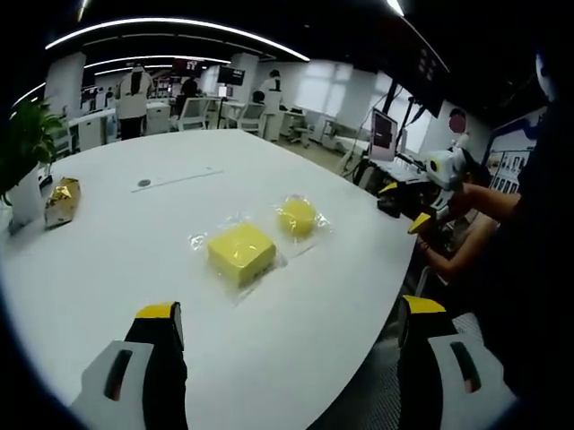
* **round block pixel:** (297, 216)
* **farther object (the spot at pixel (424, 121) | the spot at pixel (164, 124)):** the spot at pixel (424, 121)
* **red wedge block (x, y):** not in the image
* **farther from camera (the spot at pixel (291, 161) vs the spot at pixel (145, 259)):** the spot at pixel (291, 161)
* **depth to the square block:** 26.2 cm
